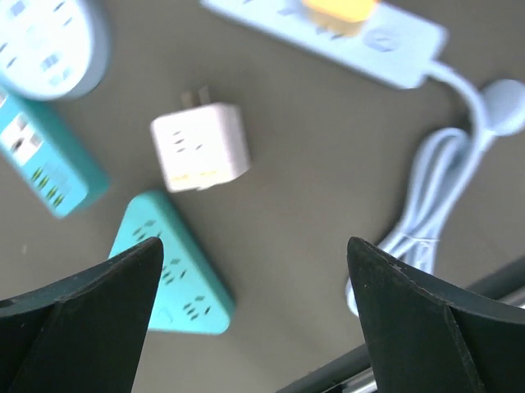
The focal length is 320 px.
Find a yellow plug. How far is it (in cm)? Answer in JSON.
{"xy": [343, 16], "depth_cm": 18.9}
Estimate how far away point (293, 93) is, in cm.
27.1
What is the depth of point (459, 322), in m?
0.07
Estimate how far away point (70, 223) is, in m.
0.34
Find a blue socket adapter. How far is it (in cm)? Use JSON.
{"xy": [38, 145], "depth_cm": 29.4}
